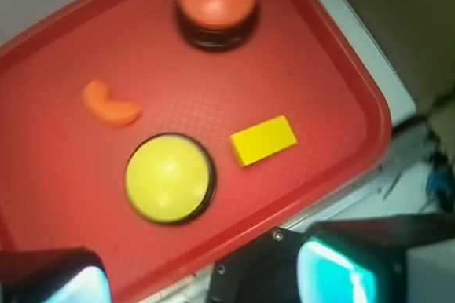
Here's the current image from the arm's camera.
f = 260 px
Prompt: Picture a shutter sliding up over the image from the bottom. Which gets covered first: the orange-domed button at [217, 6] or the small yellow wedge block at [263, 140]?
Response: the small yellow wedge block

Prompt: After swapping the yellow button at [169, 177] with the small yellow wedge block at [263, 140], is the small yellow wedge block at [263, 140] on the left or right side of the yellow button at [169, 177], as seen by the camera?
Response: left

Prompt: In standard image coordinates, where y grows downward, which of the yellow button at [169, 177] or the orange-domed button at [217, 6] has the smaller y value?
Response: the orange-domed button

